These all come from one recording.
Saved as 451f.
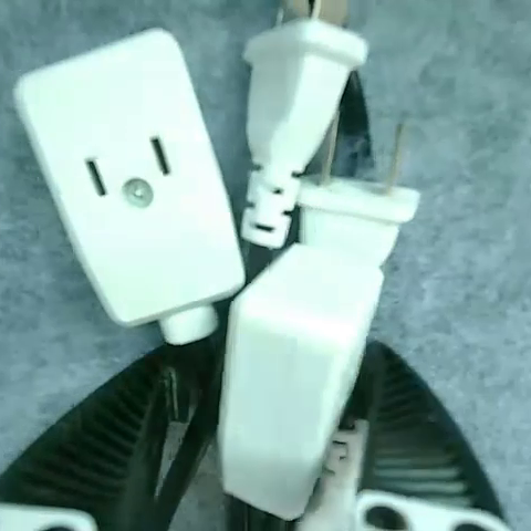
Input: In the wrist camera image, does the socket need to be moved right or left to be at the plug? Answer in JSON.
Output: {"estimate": "right"}
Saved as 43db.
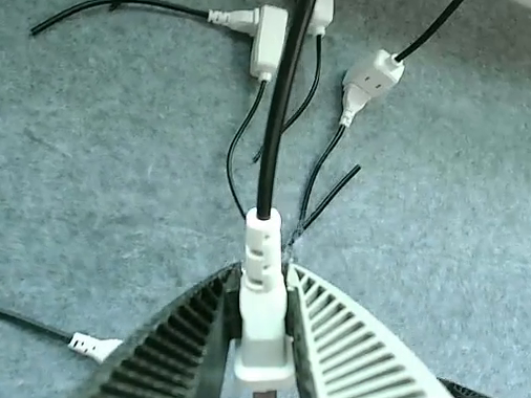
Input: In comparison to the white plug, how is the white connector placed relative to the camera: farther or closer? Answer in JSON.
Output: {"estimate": "closer"}
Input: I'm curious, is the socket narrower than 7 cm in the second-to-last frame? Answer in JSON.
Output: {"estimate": true}
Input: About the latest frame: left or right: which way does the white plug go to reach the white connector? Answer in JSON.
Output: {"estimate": "left"}
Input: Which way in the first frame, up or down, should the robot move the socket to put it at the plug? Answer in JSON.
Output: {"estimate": "down"}
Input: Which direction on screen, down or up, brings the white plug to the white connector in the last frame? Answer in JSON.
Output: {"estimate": "down"}
